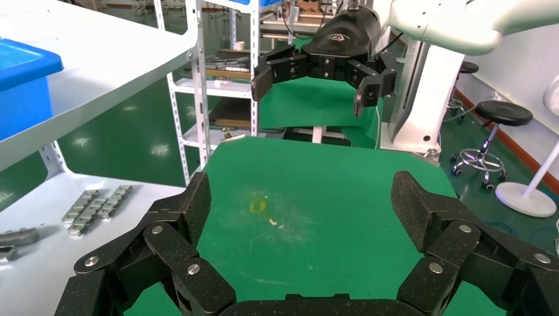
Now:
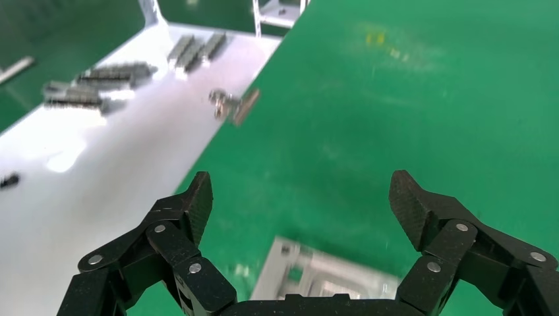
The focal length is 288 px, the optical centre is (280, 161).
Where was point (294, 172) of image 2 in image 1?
out of view
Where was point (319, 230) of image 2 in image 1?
out of view
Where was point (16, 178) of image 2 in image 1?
out of view
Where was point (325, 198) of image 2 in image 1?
out of view
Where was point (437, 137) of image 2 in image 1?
out of view
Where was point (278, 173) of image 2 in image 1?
out of view
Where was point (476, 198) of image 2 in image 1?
out of view
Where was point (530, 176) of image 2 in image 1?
out of view
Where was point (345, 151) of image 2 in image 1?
out of view
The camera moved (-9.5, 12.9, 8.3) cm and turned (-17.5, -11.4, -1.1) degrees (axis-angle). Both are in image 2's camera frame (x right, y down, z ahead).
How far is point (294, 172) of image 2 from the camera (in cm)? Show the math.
Match in image 1: out of view, so can't triangulate
Depth ≈ 32.0 cm
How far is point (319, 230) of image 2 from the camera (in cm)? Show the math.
Match in image 1: out of view, so can't triangulate
Depth ≈ 27.7 cm
